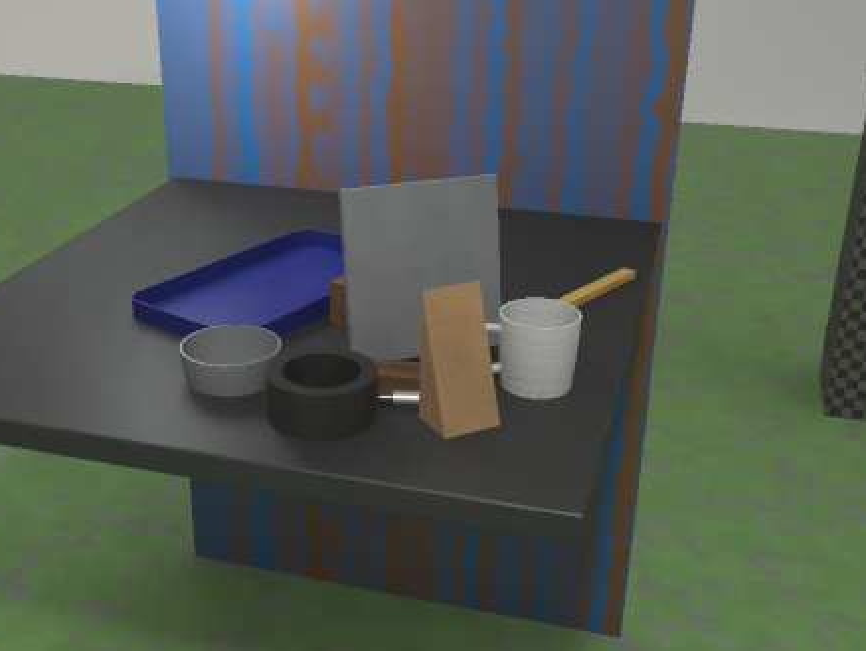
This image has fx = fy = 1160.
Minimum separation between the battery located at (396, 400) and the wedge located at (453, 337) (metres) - 0.01 meters
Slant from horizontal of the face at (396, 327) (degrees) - 80°
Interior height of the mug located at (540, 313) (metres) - 0.07 meters
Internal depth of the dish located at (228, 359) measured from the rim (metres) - 0.03 meters
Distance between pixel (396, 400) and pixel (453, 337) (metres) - 0.10 meters
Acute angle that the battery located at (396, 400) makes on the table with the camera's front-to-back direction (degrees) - 90°
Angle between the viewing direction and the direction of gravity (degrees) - 67°
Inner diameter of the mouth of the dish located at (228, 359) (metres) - 0.10 meters
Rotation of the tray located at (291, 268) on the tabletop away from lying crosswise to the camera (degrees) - 55°
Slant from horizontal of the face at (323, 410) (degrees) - 90°
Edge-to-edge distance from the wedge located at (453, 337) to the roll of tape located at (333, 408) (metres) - 0.04 meters
